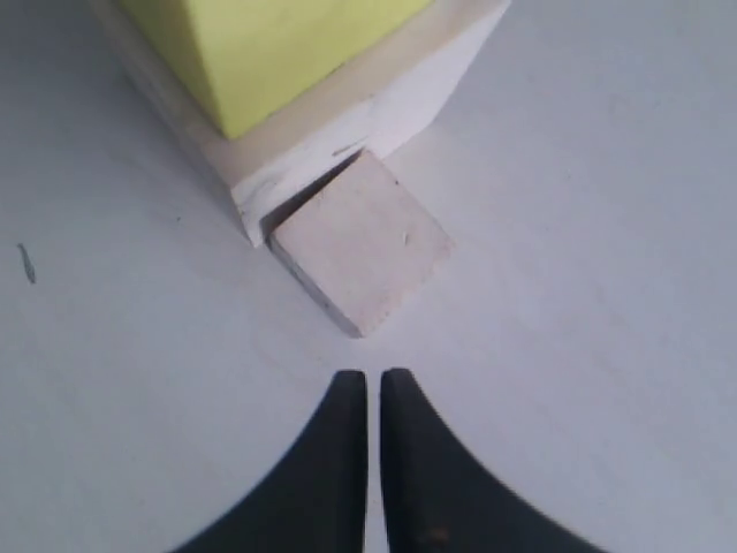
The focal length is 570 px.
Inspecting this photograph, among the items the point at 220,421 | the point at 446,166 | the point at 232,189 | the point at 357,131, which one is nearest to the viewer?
the point at 232,189

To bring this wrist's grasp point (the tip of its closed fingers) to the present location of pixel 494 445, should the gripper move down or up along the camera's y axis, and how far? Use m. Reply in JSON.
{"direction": "down", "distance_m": 0.032}

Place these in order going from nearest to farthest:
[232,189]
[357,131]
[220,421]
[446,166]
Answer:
[232,189] < [357,131] < [220,421] < [446,166]

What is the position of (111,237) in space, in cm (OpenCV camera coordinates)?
(-8.6, -0.6, 19.2)

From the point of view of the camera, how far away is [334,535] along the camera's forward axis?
2.50 inches

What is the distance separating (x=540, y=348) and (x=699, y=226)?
79 mm

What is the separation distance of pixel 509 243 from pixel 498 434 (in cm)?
6.8

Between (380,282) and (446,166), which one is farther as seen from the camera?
(446,166)

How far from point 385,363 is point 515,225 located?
0.229 ft

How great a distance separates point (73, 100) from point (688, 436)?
247 millimetres

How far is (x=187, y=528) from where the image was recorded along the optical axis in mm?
182

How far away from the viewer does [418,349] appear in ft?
0.653

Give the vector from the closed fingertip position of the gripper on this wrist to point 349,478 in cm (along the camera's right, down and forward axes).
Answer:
(-0.4, -0.3, -4.2)

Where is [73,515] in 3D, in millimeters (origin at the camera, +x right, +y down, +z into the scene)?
(-92, 81, 179)

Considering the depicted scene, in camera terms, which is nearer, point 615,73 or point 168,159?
point 168,159

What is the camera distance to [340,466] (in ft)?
0.265

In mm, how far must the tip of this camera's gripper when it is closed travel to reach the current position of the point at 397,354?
78

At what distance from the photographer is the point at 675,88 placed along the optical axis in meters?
0.225

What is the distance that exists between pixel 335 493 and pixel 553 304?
0.152 metres

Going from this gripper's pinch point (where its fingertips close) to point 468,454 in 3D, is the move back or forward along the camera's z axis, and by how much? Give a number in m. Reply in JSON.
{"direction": "back", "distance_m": 0.036}

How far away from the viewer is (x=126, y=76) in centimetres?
20.0

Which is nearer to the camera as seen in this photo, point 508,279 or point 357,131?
point 357,131

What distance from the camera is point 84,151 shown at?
0.639 feet

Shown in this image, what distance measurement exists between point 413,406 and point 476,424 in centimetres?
10.9

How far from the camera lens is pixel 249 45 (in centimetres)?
9.0

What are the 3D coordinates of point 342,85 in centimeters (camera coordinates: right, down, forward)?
(-0.5, -3.7, 12.4)

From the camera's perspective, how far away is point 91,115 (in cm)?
19.7
